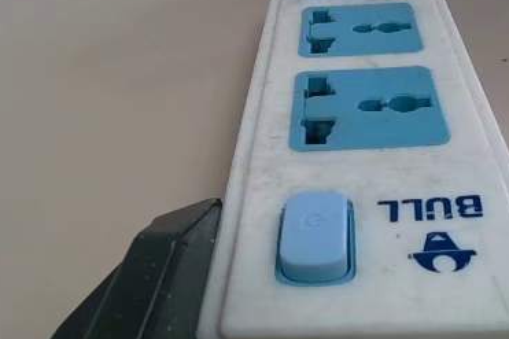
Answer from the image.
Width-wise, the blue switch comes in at 11 mm.
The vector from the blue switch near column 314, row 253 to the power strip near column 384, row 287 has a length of 12 mm.
